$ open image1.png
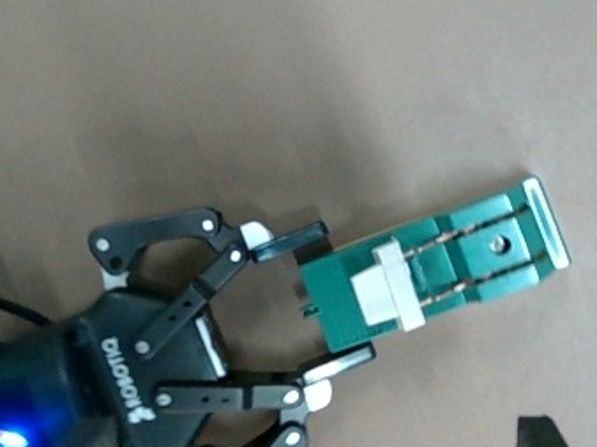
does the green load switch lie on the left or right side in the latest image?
right

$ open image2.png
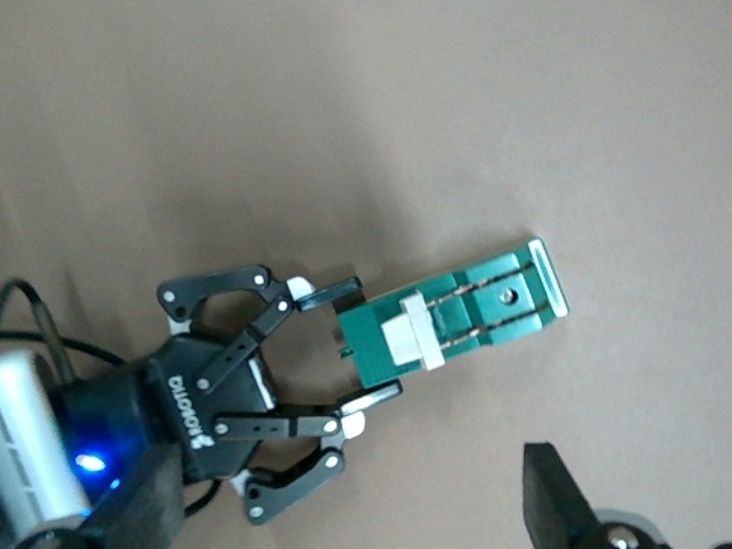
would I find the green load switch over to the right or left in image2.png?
right

